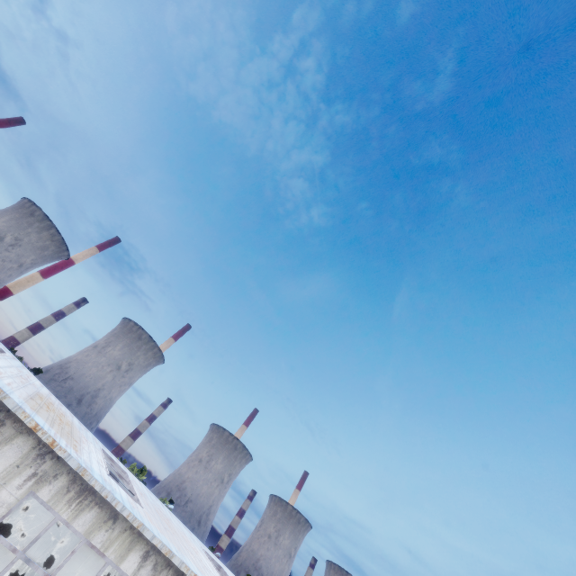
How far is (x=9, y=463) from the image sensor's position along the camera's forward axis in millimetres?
8156

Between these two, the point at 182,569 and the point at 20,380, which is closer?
the point at 182,569

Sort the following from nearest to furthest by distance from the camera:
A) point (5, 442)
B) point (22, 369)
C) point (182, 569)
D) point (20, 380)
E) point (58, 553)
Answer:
point (5, 442) → point (182, 569) → point (20, 380) → point (22, 369) → point (58, 553)

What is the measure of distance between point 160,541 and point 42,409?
20.2 ft

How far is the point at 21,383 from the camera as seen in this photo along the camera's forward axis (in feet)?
35.5

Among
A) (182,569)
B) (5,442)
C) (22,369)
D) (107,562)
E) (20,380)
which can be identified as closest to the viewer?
(5,442)

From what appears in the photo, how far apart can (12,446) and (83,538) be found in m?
3.53

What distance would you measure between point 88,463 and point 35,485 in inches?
60.3

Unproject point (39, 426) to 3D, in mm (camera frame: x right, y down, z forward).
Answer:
(-7297, 4051, 8445)

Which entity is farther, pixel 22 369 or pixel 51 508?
pixel 22 369

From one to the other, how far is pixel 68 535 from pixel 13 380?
17.7 meters

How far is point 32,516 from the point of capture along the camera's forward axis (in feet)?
62.4

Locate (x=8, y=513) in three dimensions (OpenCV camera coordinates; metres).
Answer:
(-7.71, 6.22, 7.95)

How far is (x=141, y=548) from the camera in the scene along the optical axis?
31.3 feet

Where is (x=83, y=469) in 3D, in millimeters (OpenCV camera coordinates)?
(-6271, 5554, 8820)

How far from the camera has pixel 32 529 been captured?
1886 cm

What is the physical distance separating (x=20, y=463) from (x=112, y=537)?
368 centimetres

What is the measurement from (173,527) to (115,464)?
4155 millimetres

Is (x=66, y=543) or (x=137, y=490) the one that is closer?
(x=137, y=490)

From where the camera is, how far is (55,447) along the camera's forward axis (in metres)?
8.55

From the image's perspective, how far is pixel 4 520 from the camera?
18.2 meters

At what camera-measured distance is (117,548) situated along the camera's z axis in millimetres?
9156

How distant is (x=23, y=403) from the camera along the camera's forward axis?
8.89 metres
